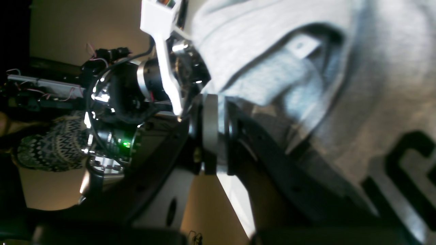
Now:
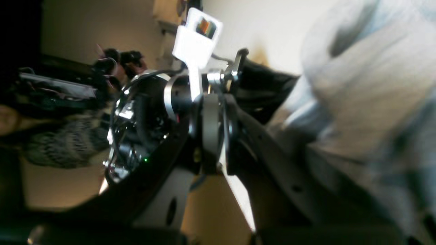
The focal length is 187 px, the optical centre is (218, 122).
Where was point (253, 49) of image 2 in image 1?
hidden
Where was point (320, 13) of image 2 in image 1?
out of view
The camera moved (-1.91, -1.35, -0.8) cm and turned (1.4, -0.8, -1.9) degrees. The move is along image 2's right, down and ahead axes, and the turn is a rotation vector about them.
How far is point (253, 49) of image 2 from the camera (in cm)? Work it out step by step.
Same point in image 1: hidden, so can't triangulate
Estimated depth ≈ 32.1 cm
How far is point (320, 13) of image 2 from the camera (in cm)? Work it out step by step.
Same point in image 1: out of view, so can't triangulate
Estimated depth ≈ 20.9 cm
